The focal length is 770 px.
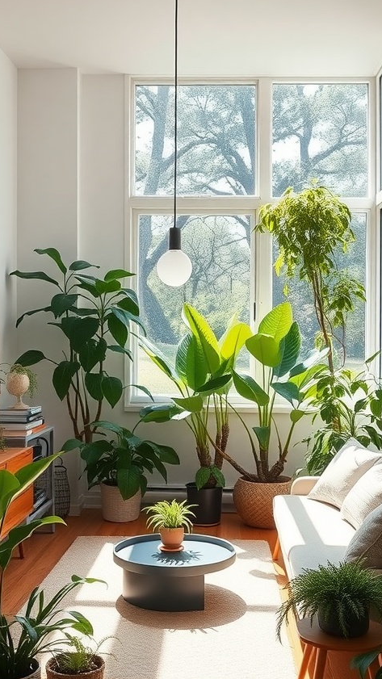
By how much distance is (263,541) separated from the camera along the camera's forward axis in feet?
16.7

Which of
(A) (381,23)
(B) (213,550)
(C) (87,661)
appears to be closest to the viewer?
(C) (87,661)

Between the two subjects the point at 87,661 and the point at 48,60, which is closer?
the point at 87,661

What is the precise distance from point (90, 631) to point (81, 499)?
3.31m

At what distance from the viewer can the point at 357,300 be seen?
5948 mm

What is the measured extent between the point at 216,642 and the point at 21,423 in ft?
6.59

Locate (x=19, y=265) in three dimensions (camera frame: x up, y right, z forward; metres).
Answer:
(0.57, -1.31, 5.92)

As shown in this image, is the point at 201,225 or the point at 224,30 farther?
the point at 201,225

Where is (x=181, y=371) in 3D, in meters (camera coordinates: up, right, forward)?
(-0.23, -0.07, 5.56)

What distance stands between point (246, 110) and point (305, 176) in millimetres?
692

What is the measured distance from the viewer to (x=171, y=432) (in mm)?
6003

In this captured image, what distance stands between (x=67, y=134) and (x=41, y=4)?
1.35m

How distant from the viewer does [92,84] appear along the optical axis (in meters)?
6.01

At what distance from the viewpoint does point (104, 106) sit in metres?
6.02

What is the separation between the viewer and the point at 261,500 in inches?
211

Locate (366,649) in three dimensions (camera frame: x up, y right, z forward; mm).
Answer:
(-964, 545, 2394)

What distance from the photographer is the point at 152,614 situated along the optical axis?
12.1 ft

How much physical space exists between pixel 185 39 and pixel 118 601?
3602mm

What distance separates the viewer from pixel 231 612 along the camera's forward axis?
12.2ft

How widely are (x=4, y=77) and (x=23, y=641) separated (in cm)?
420

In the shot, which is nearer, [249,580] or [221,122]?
[249,580]

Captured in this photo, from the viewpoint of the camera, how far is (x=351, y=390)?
4972 mm

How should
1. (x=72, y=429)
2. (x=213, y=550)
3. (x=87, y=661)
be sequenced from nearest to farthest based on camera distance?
(x=87, y=661), (x=213, y=550), (x=72, y=429)
